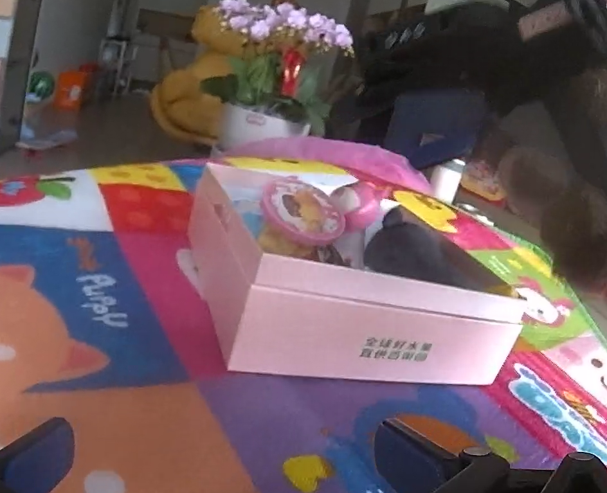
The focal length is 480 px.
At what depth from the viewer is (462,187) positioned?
2107 mm

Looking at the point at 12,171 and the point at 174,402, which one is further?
the point at 12,171

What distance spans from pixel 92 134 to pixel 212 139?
5.046 ft

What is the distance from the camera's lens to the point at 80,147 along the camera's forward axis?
256.5 cm

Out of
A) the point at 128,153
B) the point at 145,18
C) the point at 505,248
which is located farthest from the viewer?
the point at 145,18

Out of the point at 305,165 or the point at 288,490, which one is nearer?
the point at 288,490

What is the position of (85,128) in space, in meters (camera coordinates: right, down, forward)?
(-1.493, -0.872, 3.072)

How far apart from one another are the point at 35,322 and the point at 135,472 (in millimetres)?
113

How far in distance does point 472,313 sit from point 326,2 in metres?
5.652

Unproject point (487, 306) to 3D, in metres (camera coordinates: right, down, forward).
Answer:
(0.115, 0.034, 0.283)

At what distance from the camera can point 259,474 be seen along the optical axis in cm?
18.4

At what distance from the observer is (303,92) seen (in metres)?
1.323

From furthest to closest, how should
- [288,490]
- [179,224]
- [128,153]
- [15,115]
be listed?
[128,153] → [15,115] → [179,224] → [288,490]

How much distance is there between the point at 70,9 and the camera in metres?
3.426

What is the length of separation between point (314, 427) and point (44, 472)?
0.483 ft

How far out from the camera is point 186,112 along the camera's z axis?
6.113 feet

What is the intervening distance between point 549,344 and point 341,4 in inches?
216.10

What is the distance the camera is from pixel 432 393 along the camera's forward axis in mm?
286

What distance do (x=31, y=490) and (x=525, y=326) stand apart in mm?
535

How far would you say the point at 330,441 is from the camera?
0.710 feet

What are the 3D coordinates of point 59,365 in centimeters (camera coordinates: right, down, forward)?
(-11.5, 5.5, 20.3)

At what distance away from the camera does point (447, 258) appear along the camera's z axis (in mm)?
360

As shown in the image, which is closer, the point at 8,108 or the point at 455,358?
the point at 455,358
